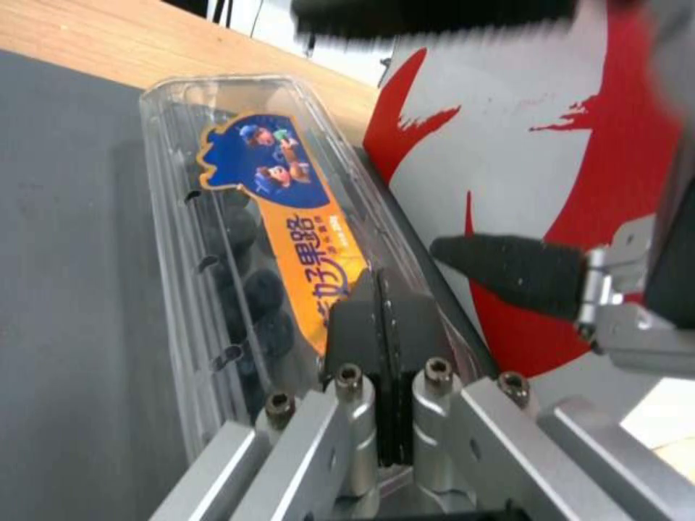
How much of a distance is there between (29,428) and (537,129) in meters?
0.235

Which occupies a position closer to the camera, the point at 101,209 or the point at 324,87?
the point at 101,209

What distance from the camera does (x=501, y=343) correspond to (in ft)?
0.676

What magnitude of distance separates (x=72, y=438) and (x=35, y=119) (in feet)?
0.505

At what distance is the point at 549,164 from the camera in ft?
0.608

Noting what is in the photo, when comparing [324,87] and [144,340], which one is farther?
[324,87]

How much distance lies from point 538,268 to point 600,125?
3.06 inches

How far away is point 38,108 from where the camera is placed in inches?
7.57

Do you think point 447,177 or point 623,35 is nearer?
point 623,35

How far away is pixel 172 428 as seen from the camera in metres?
0.117

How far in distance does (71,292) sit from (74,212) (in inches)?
1.58

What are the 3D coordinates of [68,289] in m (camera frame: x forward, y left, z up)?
(0.132, 0.105, -0.007)

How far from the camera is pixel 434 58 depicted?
0.264 metres

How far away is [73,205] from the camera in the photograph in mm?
158

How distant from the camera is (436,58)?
0.857 ft

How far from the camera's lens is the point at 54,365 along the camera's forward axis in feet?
0.372

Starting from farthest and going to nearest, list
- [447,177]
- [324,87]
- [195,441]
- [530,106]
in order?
[324,87] → [447,177] → [530,106] → [195,441]

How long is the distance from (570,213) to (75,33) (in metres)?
0.354

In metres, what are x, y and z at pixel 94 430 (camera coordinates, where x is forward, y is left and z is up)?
(0.107, 0.077, -0.038)

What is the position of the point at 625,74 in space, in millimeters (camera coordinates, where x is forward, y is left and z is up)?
(154, -124, 64)

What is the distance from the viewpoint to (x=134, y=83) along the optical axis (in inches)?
9.91

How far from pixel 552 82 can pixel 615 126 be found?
0.126 feet

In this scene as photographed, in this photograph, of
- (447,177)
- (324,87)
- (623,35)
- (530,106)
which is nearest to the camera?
(623,35)
